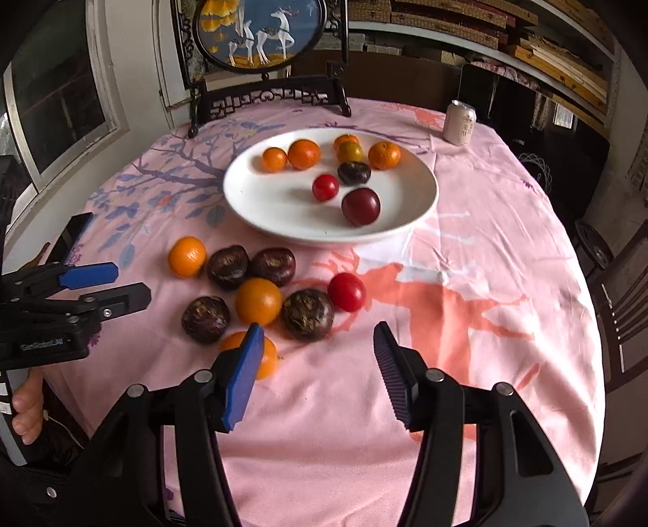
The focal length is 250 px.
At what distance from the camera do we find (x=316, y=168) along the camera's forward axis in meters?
0.324

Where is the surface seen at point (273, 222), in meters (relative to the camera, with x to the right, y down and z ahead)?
(-0.049, -0.044, 0.254)

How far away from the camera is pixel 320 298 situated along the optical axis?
0.595ft

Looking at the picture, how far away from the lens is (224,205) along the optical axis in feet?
0.948

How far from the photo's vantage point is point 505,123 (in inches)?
68.08

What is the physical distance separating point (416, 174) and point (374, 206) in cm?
11.4

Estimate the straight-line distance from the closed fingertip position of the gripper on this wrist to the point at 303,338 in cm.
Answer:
4.8

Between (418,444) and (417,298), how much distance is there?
0.120m

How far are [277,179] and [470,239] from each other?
0.247 meters

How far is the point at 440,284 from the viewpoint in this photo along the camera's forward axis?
0.674 ft

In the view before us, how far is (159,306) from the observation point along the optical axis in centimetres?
19.9

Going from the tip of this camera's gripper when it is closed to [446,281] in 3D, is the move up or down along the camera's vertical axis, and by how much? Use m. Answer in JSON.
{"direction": "up", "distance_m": 0.022}

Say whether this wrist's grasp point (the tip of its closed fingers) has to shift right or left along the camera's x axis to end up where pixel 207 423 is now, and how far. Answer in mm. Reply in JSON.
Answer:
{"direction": "left", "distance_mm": 33}

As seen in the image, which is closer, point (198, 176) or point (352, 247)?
point (352, 247)

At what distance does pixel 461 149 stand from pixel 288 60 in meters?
0.438

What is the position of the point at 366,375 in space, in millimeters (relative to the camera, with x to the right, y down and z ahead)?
(33, 79, 164)

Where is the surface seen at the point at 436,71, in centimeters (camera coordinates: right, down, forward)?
(52.9, -87.8, 78.7)

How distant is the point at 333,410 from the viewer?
0.149 metres

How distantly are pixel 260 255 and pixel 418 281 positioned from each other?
0.466 feet

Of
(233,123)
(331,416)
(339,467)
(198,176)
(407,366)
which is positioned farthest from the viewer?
(233,123)

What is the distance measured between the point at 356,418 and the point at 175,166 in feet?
1.553

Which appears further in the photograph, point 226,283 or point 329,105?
point 329,105

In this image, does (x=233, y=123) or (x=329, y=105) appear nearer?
(x=233, y=123)

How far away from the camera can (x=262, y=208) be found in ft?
0.888

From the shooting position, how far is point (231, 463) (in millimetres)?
116

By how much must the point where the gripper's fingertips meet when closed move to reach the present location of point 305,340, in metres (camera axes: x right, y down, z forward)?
(-0.012, 0.018, 0.045)

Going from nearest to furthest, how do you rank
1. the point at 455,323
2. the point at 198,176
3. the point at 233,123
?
1. the point at 455,323
2. the point at 198,176
3. the point at 233,123
